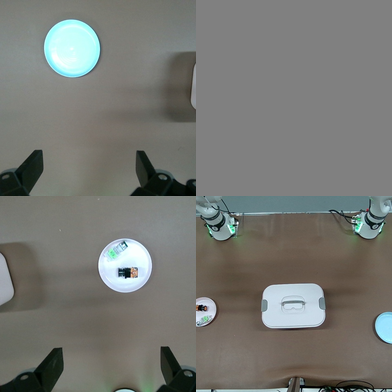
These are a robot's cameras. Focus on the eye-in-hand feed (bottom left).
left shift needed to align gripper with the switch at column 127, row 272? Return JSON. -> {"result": false}
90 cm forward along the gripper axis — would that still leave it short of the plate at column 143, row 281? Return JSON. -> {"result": false}
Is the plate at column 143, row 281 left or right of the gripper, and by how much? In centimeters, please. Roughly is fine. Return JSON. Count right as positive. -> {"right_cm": 9}
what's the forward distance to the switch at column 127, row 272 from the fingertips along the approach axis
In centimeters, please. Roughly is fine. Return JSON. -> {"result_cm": 42}
